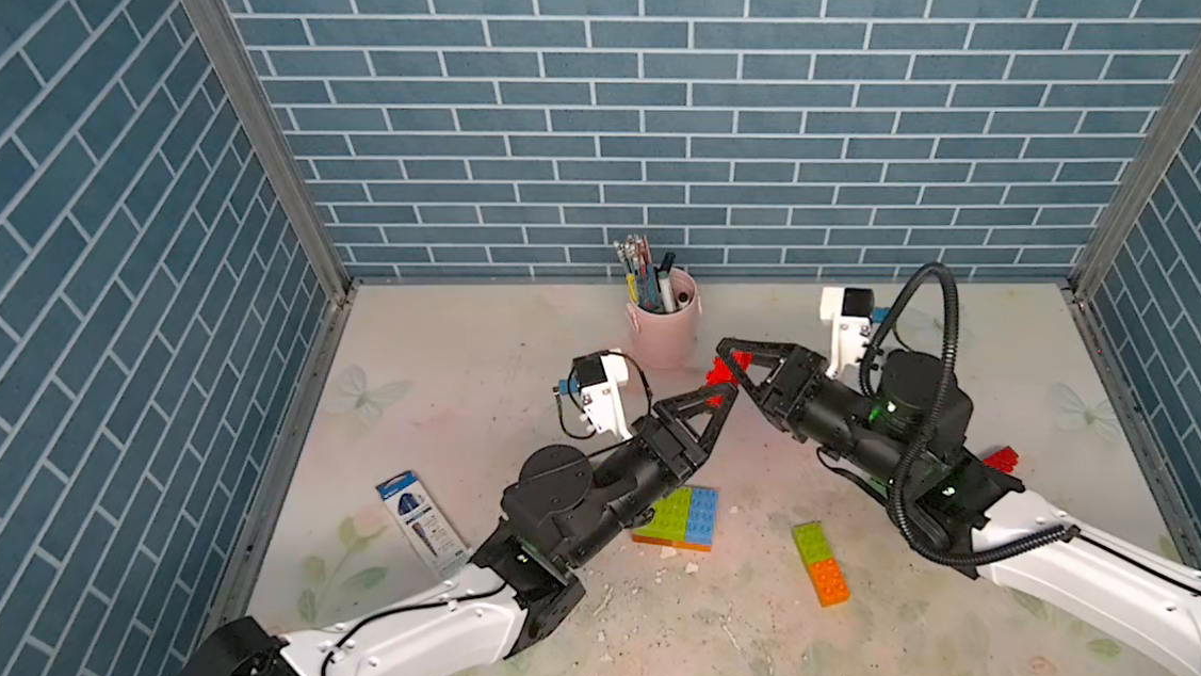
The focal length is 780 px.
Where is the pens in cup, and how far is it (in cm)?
(647, 284), 103.6 cm
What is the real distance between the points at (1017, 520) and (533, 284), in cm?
88.8
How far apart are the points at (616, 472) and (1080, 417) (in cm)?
73.8
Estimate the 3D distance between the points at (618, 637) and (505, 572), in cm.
30.8
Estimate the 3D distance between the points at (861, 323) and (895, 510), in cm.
17.7
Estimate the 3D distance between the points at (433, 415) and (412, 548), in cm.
20.8
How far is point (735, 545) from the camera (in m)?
0.953
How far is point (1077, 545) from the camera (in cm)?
53.9
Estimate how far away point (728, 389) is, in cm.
70.8
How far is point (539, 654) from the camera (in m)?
0.870
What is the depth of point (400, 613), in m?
0.530
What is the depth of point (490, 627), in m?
0.574
